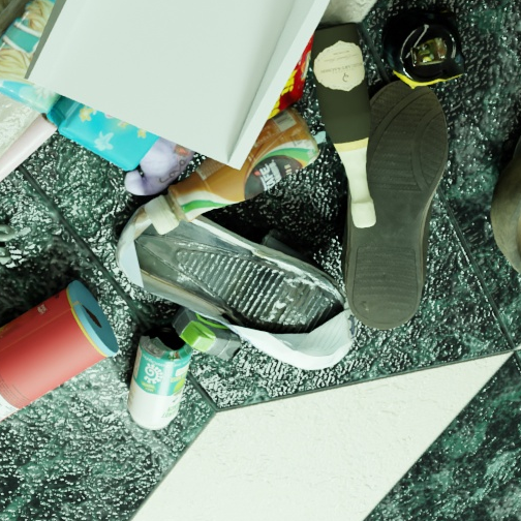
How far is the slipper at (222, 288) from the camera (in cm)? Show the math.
Edges: (125, 226), (353, 341)
Physical size across the line of sight ~ 25.6 cm
Size in the image = sqrt((353 - 125)**2 + (341 - 226)**2) = 255 px
Focal length ~ 950 px
Distance = focal length * physical size / size in the image = 950 * 25.6 / 255 = 95.4 cm
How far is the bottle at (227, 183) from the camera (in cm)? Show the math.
Edges: (154, 227), (309, 129)
Physical size across the line of sight ~ 16.9 cm
Size in the image = sqrt((309 - 154)**2 + (227 - 129)**2) = 183 px
Distance = focal length * physical size / size in the image = 950 * 16.9 / 183 = 87.7 cm
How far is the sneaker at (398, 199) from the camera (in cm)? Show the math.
Edges: (417, 87), (371, 328)
Physical size across the line of sight ~ 24.2 cm
Size in the image = sqrt((417 - 371)**2 + (328 - 87)**2) = 245 px
Distance = focal length * physical size / size in the image = 950 * 24.2 / 245 = 93.8 cm
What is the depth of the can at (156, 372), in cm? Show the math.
Edges: (170, 328), (145, 428)
Physical size across the line of sight ~ 10.7 cm
Size in the image = sqrt((170 - 145)**2 + (428 - 328)**2) = 103 px
Distance = focal length * physical size / size in the image = 950 * 10.7 / 103 = 98.7 cm
